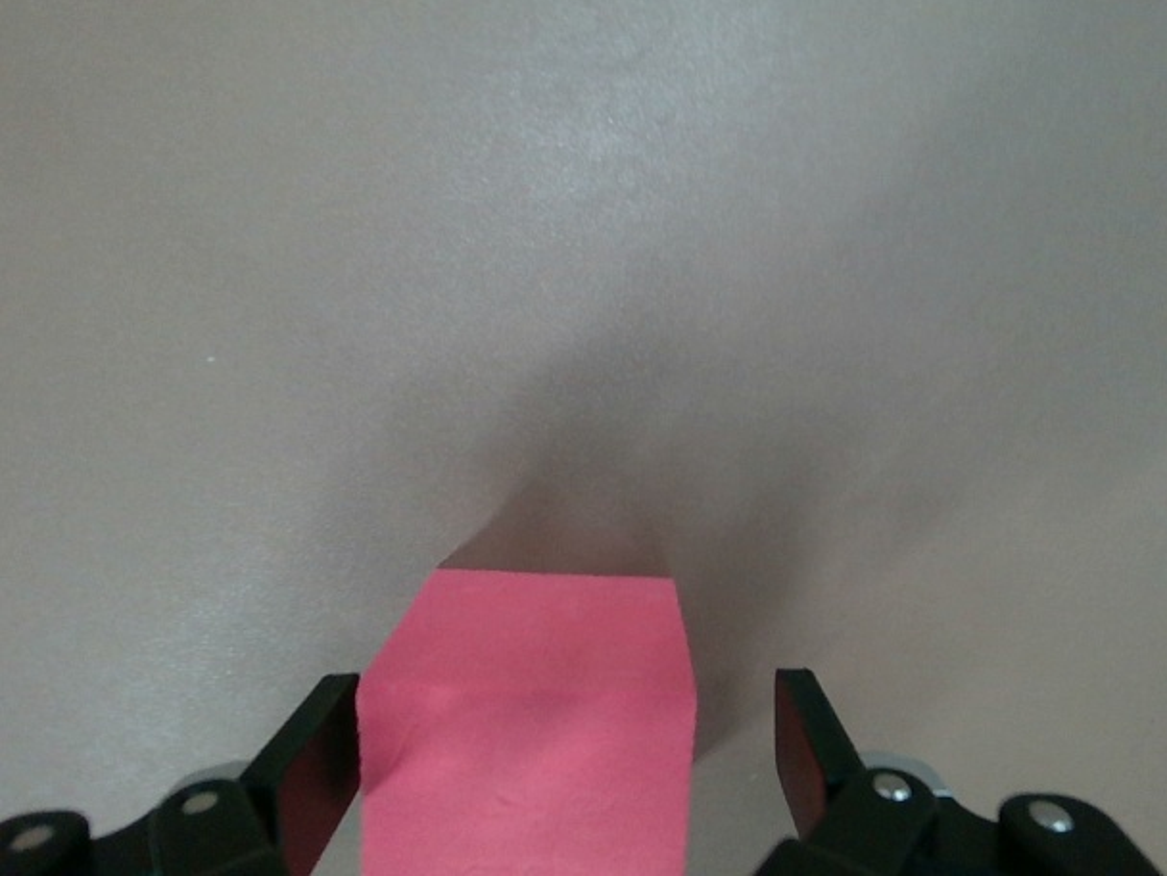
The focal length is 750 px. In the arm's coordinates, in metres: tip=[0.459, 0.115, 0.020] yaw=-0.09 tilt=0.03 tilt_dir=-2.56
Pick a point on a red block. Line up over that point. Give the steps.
Red block: at (528, 742)
Going straight down, the gripper lands at: (570, 688)
Error right in the picture ≈ -0.005 m
Error up in the picture ≈ 0.008 m (as if seen from straight overhead; perspective puts the point's pixel below the landing spot)
Picture right, in the arm's axes = (cos(yaw), sin(yaw)) = (cos(-0.09), sin(-0.09)) = (0.996, -0.090)
Picture up, in the arm's axes = (-sin(yaw), cos(yaw)) = (0.090, 0.996)
Move = error right * picture right + error up * picture up = -0.005 * (0.996, -0.090) + 0.008 * (0.090, 0.996) = (-0.004, 0.008) m
Target = tip + move = (0.459, 0.115) + (-0.004, 0.008) = (0.455, 0.123) m
Distance to move = sqrt((-0.004)^2 + 0.008^2) = 0.009 m
Lined up before moving (within 0.02 m)? 0.009 < 0.02, so yes
